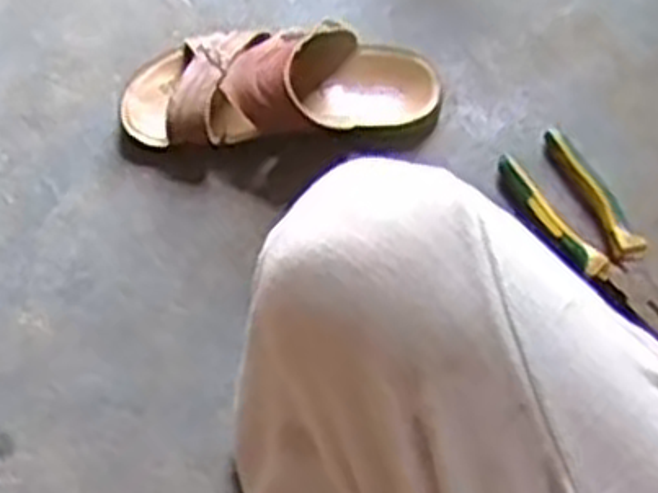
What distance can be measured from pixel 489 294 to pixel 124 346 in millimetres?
524

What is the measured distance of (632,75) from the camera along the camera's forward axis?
97.2 centimetres

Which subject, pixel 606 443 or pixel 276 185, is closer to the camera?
pixel 606 443

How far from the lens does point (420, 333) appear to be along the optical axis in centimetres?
37.1

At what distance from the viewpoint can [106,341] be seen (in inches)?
33.51

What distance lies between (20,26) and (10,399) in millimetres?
327

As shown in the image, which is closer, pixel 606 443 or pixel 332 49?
pixel 606 443

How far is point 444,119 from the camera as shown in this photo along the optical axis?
3.102 feet

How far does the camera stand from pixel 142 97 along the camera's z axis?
2.967ft

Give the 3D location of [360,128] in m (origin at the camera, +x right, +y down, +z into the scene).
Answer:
(0.025, -0.095, 0.905)

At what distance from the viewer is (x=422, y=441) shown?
0.375 m

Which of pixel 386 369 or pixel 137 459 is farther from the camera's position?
pixel 137 459

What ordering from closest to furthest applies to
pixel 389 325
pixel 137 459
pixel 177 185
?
pixel 389 325 < pixel 137 459 < pixel 177 185

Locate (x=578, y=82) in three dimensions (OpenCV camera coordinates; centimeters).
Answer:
(21.2, -14.0, 97.3)

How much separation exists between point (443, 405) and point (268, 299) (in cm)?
7.2

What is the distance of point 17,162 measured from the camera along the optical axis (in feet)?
2.980

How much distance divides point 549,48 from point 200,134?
319 mm

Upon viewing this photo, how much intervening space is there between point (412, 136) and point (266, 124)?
0.130 metres

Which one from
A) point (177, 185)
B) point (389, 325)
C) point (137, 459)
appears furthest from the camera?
point (177, 185)

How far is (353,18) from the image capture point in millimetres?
990

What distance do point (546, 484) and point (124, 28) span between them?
2.253 feet

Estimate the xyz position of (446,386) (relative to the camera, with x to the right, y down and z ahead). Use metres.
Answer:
(0.038, 0.046, 0.371)

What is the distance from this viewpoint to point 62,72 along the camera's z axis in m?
0.938
